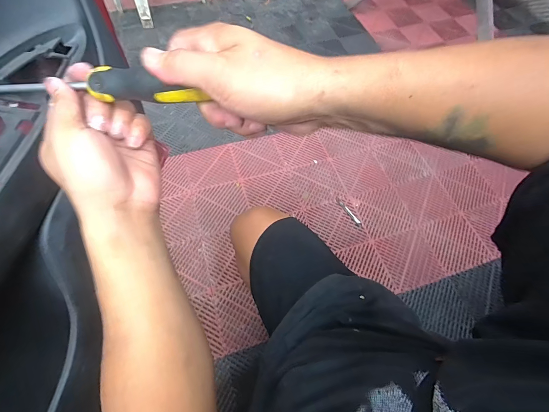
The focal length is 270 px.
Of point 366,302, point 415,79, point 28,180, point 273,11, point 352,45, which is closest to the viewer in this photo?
point 415,79

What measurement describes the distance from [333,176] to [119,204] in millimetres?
1010

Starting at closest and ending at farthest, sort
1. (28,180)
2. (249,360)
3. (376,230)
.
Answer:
(28,180) → (249,360) → (376,230)

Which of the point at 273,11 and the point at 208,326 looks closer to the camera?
the point at 208,326

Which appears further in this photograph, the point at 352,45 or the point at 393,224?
the point at 352,45

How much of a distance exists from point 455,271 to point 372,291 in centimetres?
65.5

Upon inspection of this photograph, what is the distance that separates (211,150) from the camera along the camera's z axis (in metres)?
1.19

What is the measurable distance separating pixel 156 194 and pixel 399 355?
0.997 ft

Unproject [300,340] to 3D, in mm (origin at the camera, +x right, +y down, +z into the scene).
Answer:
(47, 242, 492)

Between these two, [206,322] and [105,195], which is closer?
[105,195]

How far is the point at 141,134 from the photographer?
0.26 meters

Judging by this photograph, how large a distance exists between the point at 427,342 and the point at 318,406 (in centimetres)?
15.1

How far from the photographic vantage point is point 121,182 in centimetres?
22.9

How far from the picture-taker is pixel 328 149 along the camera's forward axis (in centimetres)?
119.6

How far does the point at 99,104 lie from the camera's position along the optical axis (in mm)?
242

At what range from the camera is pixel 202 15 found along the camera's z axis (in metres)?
1.77

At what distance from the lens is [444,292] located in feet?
3.19

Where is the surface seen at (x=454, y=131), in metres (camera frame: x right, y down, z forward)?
(0.137, -0.056, 0.207)

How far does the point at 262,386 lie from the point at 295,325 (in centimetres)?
11.9

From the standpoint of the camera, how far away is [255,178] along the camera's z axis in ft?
3.73

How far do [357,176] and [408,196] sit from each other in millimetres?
218

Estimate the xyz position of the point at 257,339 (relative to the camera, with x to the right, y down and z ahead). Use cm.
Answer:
(-5.3, 42.5, 86.9)

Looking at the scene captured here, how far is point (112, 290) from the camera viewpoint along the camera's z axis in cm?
23.9
